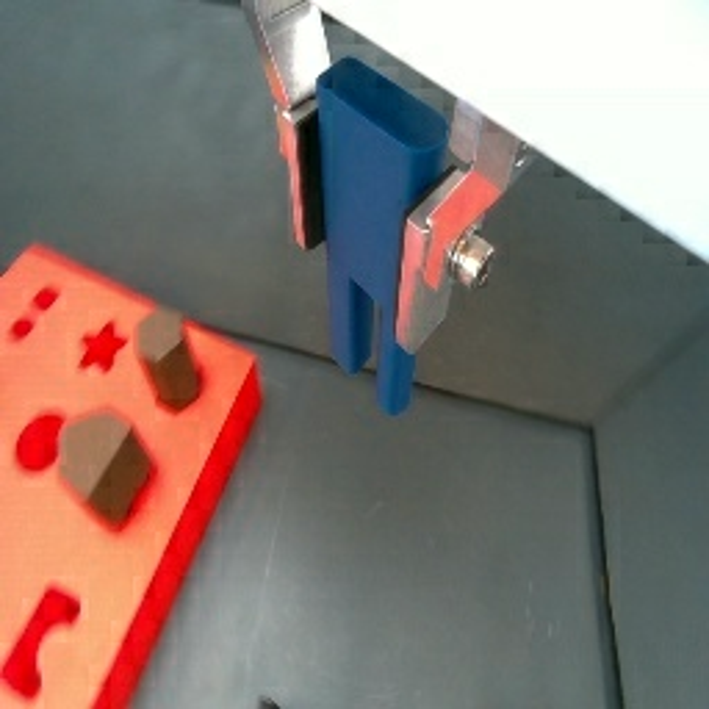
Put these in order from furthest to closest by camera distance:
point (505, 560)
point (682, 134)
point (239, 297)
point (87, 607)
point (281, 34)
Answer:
point (239, 297) → point (505, 560) → point (87, 607) → point (281, 34) → point (682, 134)

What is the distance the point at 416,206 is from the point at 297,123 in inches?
1.60

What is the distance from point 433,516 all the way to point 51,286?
1.143ft

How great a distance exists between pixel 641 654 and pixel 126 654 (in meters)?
0.331

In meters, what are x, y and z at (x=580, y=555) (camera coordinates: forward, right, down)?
(0.332, 0.182, 0.117)

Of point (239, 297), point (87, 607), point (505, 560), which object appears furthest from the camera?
point (239, 297)

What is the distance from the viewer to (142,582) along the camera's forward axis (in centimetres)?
26.4

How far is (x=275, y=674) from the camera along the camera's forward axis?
290 millimetres

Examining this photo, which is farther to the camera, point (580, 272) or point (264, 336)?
point (264, 336)

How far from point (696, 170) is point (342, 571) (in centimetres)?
30.0

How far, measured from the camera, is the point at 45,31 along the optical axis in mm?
373

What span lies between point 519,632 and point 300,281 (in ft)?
0.881

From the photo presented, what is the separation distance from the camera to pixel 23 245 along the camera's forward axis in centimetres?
41.2

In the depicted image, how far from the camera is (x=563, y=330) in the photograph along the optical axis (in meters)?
0.360

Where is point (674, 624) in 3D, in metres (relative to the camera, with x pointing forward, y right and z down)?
(0.279, 0.214, 0.132)

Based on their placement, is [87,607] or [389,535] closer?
[87,607]

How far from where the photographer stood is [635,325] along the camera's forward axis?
351 mm

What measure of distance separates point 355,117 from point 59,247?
40.3cm

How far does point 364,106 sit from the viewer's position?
0.114 m

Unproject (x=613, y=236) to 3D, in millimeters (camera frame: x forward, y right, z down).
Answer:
(342, 213, -70)

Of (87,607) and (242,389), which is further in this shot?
(242,389)

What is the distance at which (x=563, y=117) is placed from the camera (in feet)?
0.233

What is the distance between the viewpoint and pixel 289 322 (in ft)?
1.283
